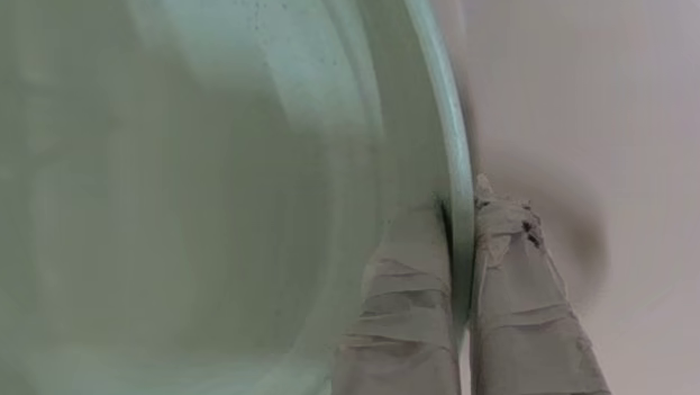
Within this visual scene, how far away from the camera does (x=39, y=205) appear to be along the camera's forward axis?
0.586 feet

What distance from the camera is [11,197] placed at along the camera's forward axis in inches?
7.06

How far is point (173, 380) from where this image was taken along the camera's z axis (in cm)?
17.9

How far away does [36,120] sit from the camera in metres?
0.172

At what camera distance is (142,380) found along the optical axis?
7.13 inches
